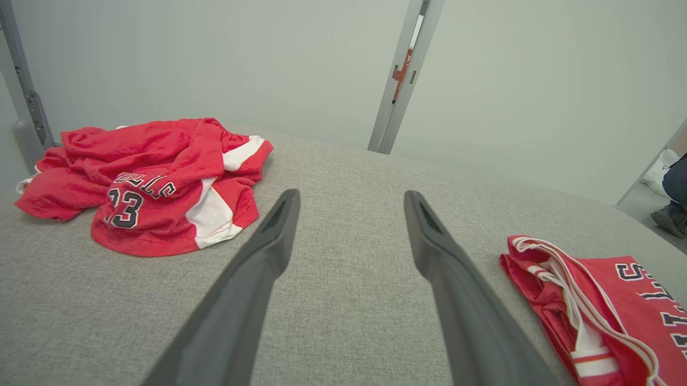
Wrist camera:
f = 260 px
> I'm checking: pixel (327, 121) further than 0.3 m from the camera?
Yes
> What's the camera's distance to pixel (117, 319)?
0.167 m
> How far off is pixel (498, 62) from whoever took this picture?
0.694 m
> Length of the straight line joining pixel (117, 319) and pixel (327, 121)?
0.670 m
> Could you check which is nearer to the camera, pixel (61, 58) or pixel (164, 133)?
Pixel (164, 133)
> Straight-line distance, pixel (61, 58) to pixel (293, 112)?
0.624 m
